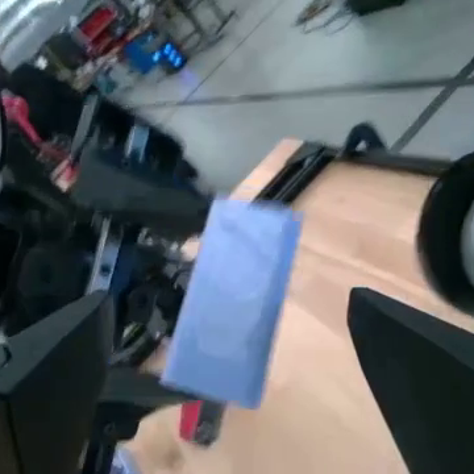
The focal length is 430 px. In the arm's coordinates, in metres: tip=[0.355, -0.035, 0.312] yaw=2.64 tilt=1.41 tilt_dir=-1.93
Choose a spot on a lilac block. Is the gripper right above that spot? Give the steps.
Lilac block: pixel (237, 302)
Where the gripper would land: (274, 344)
Gap right in the picture ≈ -0.004 m
Gap up in the picture ≈ 0.012 m
Picture right, in the arm's axes = (cos(yaw), sin(yaw)) = (cos(2.64), sin(2.64)) = (-0.877, 0.481)
Picture up, in the arm's axes = (-sin(yaw), cos(yaw)) = (-0.481, -0.877)
Move = gap right × picture right + gap up × picture up = -0.004 × (-0.877, 0.481) + 0.012 × (-0.481, -0.877) = (-0.002, -0.012) m
Target = tip + move = (0.355, -0.035) + (-0.002, -0.012) = (0.353, -0.047) m
Distance to move = √((-0.002)² + (-0.012)²) = 0.012 m
Lined up (within 0.02 m)? 0.012 < 0.02, so yes
